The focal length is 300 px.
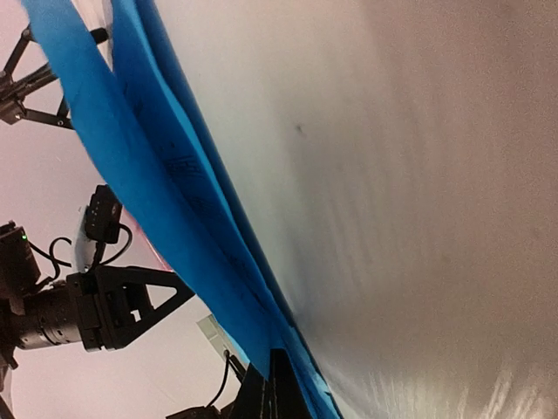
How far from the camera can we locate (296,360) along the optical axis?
0.093 meters

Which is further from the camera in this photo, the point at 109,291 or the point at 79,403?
the point at 79,403

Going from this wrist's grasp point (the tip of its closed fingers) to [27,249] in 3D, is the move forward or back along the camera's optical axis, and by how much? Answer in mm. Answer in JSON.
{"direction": "forward", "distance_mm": 117}

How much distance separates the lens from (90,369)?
415 millimetres

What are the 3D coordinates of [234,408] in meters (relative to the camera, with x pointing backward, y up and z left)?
(-0.060, -0.047, 0.009)

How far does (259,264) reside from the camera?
8.4cm

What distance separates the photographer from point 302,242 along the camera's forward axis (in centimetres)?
5.3

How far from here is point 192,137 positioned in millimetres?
75

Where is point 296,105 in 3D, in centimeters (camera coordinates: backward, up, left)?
(-3.5, 1.3, -0.3)

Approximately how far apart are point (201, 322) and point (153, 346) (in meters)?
0.102

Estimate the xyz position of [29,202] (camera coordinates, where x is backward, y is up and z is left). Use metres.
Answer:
(-0.333, 0.010, 0.351)

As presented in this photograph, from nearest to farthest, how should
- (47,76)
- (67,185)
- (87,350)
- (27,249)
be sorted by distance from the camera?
(47,76), (87,350), (27,249), (67,185)

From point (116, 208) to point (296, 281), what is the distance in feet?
0.815

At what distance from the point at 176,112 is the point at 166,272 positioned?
0.180 m

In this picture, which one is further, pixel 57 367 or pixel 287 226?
pixel 57 367

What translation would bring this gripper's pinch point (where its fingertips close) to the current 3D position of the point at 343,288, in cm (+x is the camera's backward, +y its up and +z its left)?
(4.5, 3.9, -1.3)

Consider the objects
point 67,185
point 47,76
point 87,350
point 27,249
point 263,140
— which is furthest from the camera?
point 67,185

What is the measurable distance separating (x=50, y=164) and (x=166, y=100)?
394mm

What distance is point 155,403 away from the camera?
0.494 m

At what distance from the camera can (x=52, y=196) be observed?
35.2cm

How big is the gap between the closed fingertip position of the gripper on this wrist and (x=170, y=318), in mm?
460

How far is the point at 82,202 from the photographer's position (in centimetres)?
37.8

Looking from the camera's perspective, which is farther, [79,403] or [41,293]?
[79,403]

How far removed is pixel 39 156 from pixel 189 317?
371 mm

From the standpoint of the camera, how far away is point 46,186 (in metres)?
0.344

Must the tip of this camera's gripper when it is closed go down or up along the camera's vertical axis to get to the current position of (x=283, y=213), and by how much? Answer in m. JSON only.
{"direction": "up", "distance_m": 0.051}
